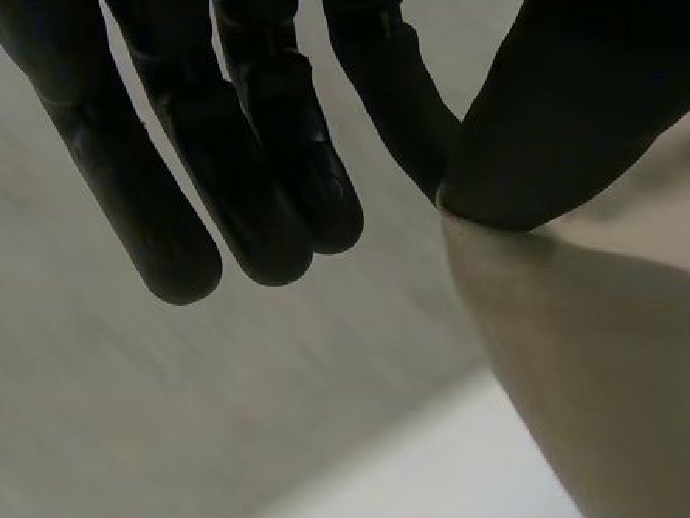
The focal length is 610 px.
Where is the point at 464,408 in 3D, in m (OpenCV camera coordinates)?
(0.125, 0.157, 0.631)

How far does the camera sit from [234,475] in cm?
60.5

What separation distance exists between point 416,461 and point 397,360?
105mm

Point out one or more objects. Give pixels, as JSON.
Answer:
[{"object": "cloth", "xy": [667, 428]}]

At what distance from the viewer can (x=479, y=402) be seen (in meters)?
0.63

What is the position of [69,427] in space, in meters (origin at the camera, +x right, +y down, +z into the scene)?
(-0.264, 0.161, 0.571)

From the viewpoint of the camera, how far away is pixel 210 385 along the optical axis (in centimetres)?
59.7

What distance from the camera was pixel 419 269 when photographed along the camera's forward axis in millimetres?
635

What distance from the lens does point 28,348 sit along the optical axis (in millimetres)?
561

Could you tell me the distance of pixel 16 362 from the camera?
559 millimetres

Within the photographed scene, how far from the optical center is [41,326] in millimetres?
562

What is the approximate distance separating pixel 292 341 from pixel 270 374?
39 millimetres

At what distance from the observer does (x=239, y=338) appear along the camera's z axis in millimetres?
600

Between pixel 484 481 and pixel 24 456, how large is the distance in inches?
16.79

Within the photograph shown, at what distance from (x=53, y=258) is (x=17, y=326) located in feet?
0.23
